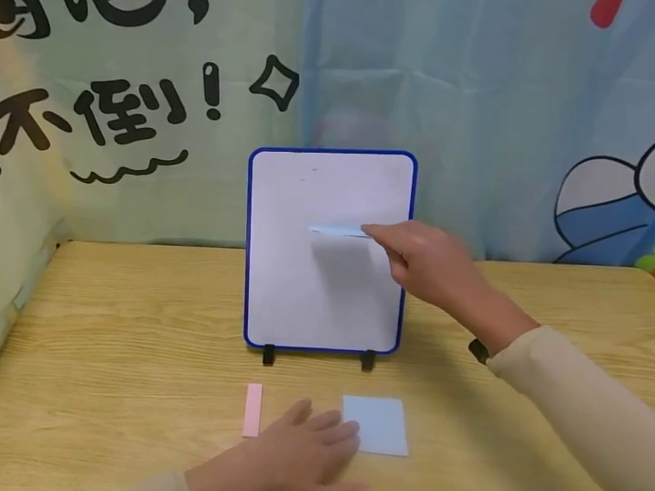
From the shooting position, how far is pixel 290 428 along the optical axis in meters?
0.522

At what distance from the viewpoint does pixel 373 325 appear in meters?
0.629

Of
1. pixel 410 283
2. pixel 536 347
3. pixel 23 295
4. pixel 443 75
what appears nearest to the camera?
pixel 536 347

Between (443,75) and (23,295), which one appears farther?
(23,295)

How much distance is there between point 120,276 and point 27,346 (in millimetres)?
180

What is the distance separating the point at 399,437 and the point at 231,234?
42.0 cm

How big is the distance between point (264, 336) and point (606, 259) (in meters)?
0.608

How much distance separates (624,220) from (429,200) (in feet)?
1.026

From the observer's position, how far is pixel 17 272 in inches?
25.32

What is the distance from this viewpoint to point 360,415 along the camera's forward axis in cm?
60.9

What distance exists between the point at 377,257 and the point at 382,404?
214 mm

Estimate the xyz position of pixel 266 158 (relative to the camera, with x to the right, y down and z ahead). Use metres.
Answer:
(-0.079, -0.123, 0.594)

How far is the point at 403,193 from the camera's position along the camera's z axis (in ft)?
2.005

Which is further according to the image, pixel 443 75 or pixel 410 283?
pixel 443 75

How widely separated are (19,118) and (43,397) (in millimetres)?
417

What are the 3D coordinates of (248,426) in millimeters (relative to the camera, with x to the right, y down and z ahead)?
(-100, 252, 575)

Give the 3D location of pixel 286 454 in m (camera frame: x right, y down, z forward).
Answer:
(-0.042, 0.237, 0.473)

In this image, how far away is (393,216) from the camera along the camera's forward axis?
615mm

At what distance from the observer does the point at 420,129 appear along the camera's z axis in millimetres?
634

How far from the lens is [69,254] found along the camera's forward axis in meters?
0.764

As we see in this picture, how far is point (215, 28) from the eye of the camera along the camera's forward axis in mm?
528

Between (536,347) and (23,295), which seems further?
(23,295)

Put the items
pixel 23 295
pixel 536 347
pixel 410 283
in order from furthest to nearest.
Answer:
pixel 23 295, pixel 410 283, pixel 536 347
